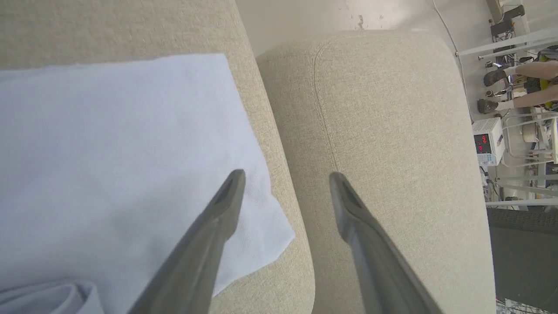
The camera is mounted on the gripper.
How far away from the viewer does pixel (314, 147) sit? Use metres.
Somewhere near 0.25 m.
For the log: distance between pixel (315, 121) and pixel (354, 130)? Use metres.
Roughly 0.05 m in a straight line.
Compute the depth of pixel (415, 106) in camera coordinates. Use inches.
Maybe 12 in.
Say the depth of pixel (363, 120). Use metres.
That's 0.26 m.
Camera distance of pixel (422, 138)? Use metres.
0.30 m.
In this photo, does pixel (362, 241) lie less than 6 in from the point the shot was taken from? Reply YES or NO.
YES
